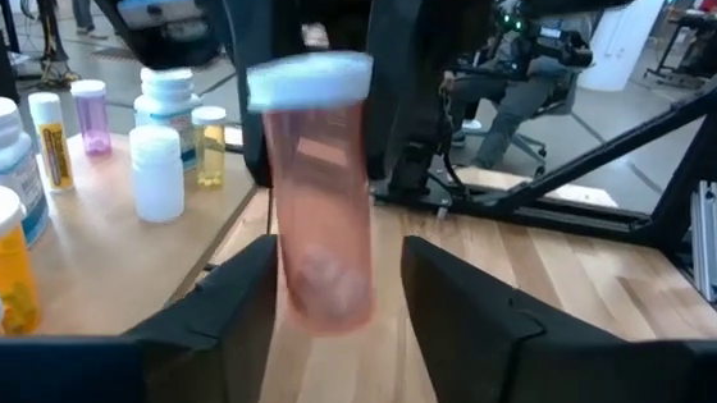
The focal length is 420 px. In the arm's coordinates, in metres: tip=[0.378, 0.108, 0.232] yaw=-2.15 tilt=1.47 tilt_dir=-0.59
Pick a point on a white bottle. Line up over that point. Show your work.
White bottle: at (167, 102)
Spot straight below the gripper: (348, 255)
Error right in the picture ≈ -0.120 m
Error up in the picture ≈ 0.226 m
Picture right, in the arm's axes = (cos(yaw), sin(yaw)) = (cos(-2.15), sin(-2.15)) = (-0.547, -0.837)
Picture up, in the arm's axes = (-sin(yaw), cos(yaw)) = (0.837, -0.547)
Move = error right × picture right + error up × picture up = -0.120 × (-0.547, -0.837) + 0.226 × (0.837, -0.547) = (0.255, -0.023) m
Goal = tip + move = (0.378, 0.108) + (0.255, -0.023) = (0.633, 0.085) m
Length of the move = √(0.255² + (-0.023)²) = 0.256 m
Lined up before the move (within 0.02 m)? 0.256 ≥ 0.02, so no
